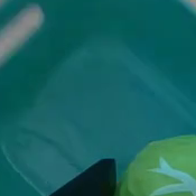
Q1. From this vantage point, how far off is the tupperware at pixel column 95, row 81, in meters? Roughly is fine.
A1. From where the picture was taken, the tupperware at pixel column 95, row 81 is about 0.18 m away.

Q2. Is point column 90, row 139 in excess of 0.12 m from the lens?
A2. Yes.

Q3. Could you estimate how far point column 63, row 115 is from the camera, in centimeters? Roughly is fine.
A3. Point column 63, row 115 appears at a camera distance of 18 cm.

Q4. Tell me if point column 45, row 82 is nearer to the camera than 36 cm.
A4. Yes.

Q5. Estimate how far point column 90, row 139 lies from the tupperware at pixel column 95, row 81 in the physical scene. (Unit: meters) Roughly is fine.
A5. distance from the tupperware at pixel column 95, row 81 to point column 90, row 139 is roughly 0.03 m

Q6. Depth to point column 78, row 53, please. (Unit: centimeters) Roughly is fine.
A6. From the lens, point column 78, row 53 is about 19 cm away.

